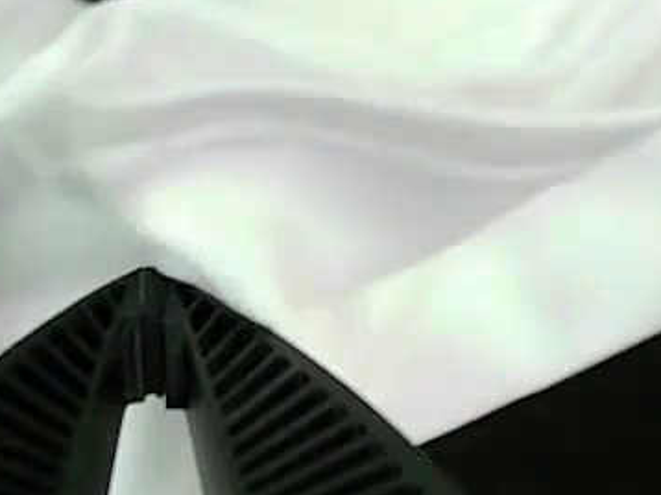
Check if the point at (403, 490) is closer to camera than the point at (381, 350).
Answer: Yes
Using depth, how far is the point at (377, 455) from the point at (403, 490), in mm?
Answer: 6 millimeters
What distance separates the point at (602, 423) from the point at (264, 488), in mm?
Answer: 88 millimeters
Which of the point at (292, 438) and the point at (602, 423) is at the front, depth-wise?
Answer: The point at (292, 438)
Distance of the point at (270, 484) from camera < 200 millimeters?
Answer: Yes
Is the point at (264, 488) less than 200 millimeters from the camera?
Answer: Yes
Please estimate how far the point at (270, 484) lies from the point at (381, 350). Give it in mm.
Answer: 61 millimeters
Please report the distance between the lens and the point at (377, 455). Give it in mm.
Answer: 101 millimeters
